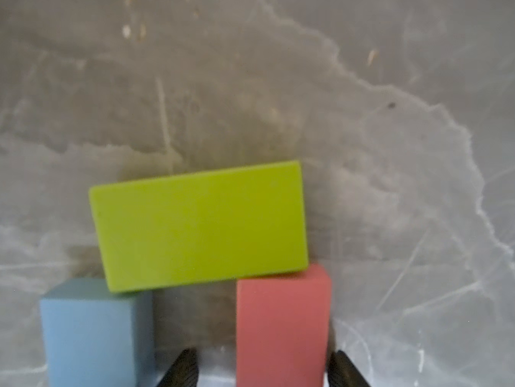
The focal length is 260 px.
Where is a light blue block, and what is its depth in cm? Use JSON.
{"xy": [92, 355], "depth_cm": 8.1}
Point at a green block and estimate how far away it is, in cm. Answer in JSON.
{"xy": [200, 225], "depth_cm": 7.5}
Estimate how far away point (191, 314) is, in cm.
9.5
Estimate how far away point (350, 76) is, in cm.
8.2
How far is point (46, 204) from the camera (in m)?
0.087
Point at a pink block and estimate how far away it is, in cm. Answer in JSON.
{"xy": [281, 347], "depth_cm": 8.1}
